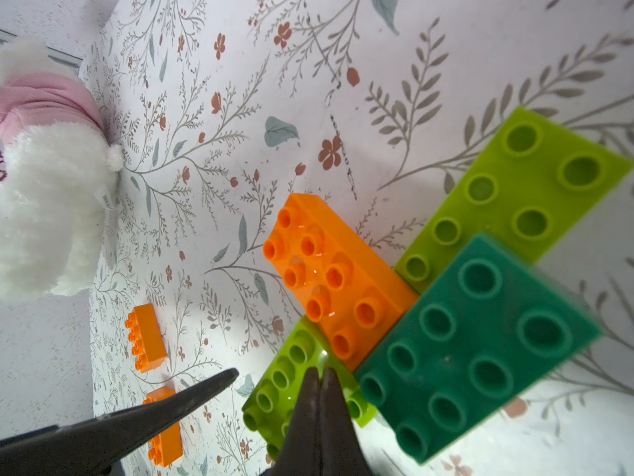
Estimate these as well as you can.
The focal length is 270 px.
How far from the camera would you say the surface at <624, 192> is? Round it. 3 in
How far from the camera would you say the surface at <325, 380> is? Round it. 3 in
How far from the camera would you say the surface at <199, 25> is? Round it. 9 in
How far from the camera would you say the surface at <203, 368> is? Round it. 10 in
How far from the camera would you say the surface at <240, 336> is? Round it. 8 in
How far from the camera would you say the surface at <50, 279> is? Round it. 12 in
